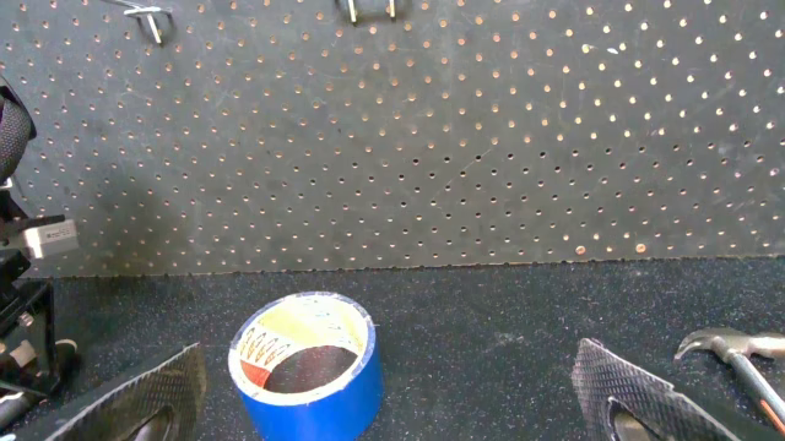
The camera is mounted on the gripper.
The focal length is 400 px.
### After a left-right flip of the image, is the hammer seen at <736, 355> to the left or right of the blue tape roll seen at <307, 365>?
left

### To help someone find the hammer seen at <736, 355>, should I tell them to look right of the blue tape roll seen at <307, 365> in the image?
yes

